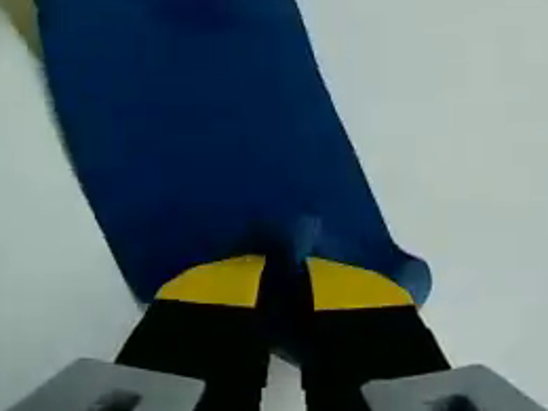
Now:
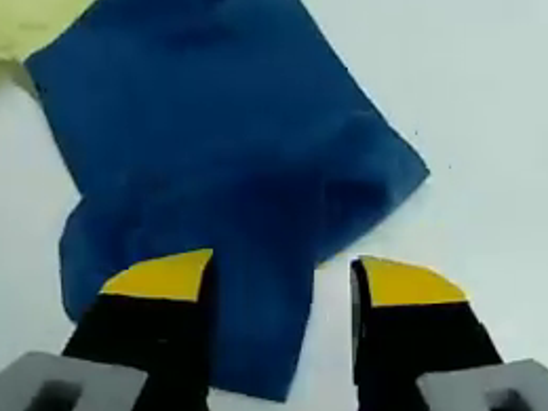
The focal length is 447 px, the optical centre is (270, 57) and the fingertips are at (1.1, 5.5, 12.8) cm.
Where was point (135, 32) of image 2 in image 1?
out of view
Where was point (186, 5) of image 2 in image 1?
out of view
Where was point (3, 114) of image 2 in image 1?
out of view
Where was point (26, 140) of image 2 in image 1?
[7, 69]
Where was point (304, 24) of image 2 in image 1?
[301, 41]
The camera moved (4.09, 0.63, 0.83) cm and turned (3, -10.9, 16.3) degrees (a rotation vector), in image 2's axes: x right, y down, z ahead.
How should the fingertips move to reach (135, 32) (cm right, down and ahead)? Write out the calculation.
In image 1: out of view, so can't triangulate
Depth ≈ 22.2 cm
Right of the camera ≈ -6.9 cm
Down from the camera ≈ -1.3 cm
Offset = (right, down, depth) − fingertips = (-6.9, -1.3, 22.2) − (1.1, 5.5, 12.8) = (-8.0, -6.8, 9.4) cm
Between the fingers? no
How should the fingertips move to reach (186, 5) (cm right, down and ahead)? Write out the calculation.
In image 1: out of view, so can't triangulate
Depth ≈ 23.1 cm
Right of the camera = (x − centre x) × depth / focal length = (186 − 270) × 23.1 / 447 = -4.3 cm
Down from the camera = (y − centre y) × depth / focal length = (5 − 57) × 23.1 / 447 = -2.7 cm
Offset = (right, down, depth) − fingertips = (-4.3, -2.7, 23.1) − (1.1, 5.5, 12.8) = (-5.4, -8.2, 10.3) cm
Between the fingers? no
